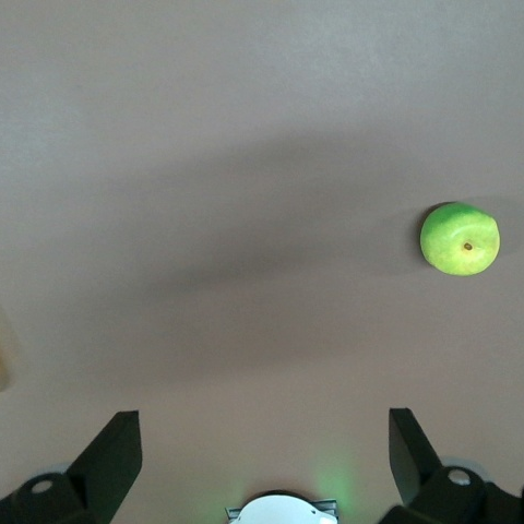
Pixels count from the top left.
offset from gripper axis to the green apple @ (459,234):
Right by 18.9 cm; up by 5.8 cm.
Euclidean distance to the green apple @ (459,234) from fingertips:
35.0 cm.
